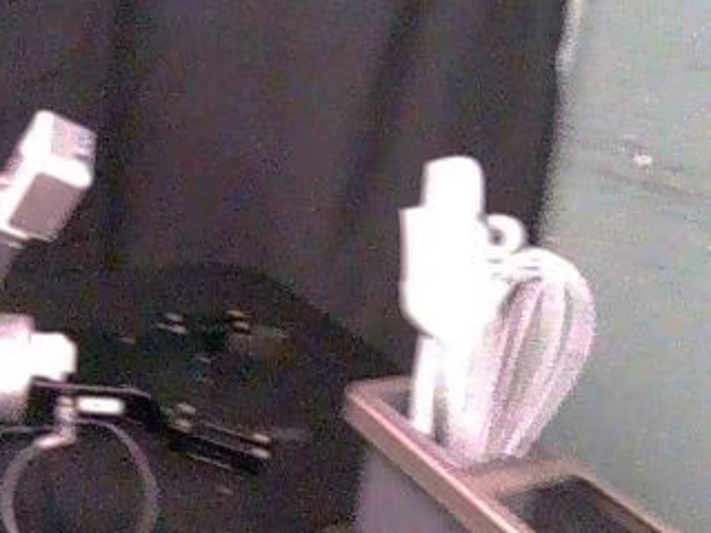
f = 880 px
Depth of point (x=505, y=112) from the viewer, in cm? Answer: 97.8 centimeters
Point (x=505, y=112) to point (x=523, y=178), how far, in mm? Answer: 75 millimeters
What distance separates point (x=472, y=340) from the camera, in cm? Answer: 35.6 centimeters
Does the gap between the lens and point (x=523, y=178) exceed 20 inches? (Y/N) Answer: Y
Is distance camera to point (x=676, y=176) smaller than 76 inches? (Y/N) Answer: Y
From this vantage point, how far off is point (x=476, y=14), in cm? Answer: 94.4 centimeters
